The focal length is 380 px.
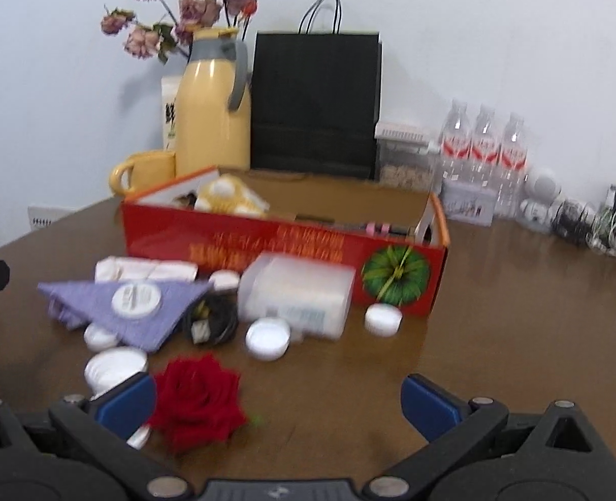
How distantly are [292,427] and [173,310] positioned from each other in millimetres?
135

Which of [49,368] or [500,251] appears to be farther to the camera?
[500,251]

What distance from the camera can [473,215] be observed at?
652mm

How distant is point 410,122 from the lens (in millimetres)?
752

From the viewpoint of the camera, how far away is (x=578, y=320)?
340 millimetres

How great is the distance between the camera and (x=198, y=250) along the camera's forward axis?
35.7 cm

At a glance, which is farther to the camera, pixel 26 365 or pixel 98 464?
pixel 26 365

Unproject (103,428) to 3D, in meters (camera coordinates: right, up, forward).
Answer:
(-0.044, -0.038, 0.067)

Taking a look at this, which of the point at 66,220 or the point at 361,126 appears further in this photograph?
the point at 361,126

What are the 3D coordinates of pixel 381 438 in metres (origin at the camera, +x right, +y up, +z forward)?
(0.044, -0.107, 0.196)

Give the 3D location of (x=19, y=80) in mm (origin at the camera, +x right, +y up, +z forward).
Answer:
(-1025, 662, 972)

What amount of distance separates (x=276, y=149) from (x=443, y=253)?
0.515 m

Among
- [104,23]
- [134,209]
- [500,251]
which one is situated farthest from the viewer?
[104,23]

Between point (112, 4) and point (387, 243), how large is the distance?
106.2 cm

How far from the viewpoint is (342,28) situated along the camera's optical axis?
71.5cm

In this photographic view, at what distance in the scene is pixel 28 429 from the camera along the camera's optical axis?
63 mm

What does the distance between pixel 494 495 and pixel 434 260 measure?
26.5cm

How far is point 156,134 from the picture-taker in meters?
0.916

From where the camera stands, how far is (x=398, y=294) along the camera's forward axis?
1.049 feet

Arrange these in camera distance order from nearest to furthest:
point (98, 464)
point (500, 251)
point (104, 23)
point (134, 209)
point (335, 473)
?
1. point (98, 464)
2. point (335, 473)
3. point (134, 209)
4. point (500, 251)
5. point (104, 23)

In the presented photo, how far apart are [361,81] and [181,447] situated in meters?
0.650

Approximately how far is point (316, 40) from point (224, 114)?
0.239m

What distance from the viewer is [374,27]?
0.698 m
